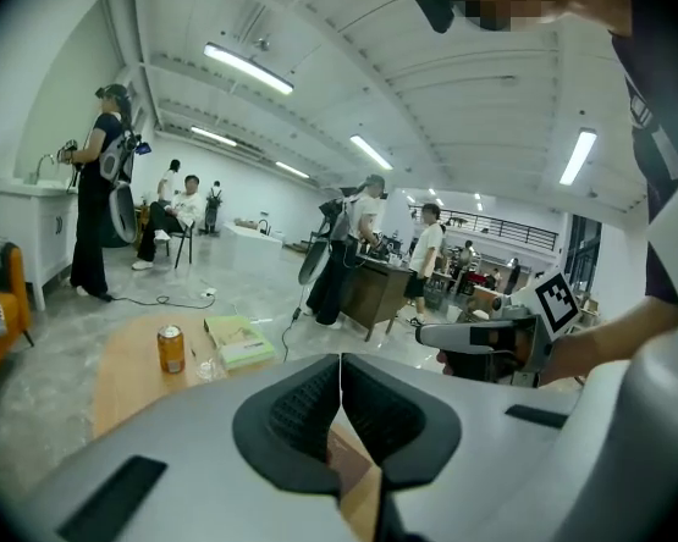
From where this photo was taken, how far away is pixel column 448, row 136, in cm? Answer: 233.0 centimeters
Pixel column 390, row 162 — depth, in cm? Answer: 381.5 centimeters
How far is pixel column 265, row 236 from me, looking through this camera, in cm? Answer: 338.3 centimeters
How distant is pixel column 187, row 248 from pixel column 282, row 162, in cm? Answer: 363.5 centimeters
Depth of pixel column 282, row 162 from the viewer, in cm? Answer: 493.3 centimeters
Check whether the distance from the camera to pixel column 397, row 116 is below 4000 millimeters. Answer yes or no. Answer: Yes
